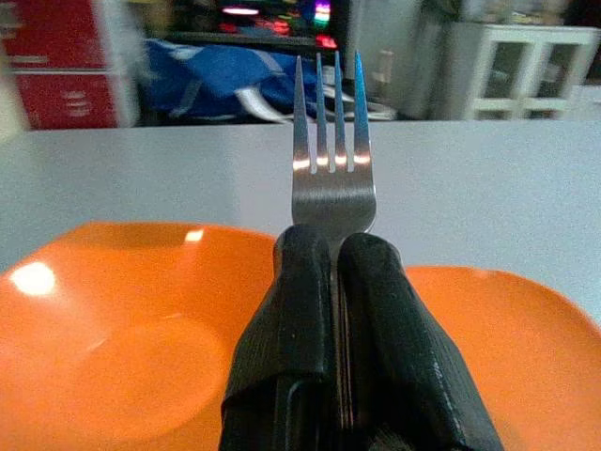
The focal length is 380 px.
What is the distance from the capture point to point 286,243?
0.10m

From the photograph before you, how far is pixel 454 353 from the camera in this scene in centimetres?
6.4

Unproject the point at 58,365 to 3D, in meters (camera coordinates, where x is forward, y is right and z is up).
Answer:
(0.196, -0.127, -0.073)

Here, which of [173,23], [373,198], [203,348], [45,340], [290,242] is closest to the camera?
[290,242]

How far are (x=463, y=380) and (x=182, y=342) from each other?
0.694ft

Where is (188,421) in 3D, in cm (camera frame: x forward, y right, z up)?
(19.8, -6.1, -10.3)

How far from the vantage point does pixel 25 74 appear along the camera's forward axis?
59.6 centimetres

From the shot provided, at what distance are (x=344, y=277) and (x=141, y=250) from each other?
21.5 centimetres

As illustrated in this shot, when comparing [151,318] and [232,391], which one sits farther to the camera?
[151,318]

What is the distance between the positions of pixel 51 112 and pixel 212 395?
0.62 metres

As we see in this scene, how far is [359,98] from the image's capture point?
13.9 centimetres

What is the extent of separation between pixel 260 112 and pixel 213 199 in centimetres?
38.9

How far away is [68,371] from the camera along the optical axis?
7.80 inches

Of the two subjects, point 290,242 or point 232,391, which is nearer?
point 232,391

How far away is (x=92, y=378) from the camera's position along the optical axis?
0.678ft

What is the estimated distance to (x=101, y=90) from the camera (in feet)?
2.07

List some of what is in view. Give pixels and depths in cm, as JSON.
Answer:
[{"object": "fork", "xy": [329, 163], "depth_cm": 12.6}]

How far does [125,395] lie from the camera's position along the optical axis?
20.7cm
